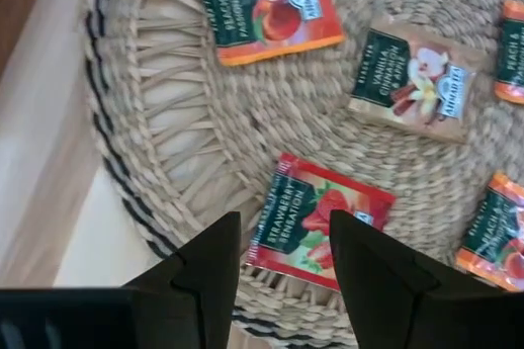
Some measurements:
<question>With a tolerance of 2.3 centimeters, is the gripper pointed at the red strawberry sachet at [318, 226]? (yes/no)</question>
<answer>no</answer>
<question>With a tolerance of 3 centimeters, is the gripper pointed at the orange sachet at [271, 21]? (yes/no)</question>
<answer>no</answer>
<question>How far must the end effector move forward until its tips are level with the red strawberry sachet at [318, 226], in centimetres? Digits only.</question>
<answer>7.4</answer>
<question>If the hand keeps moving straight where it points, how far until the fingertips are level with the orange sachet at [271, 21], in centimetres? Digits only.</question>
<answer>10.8</answer>
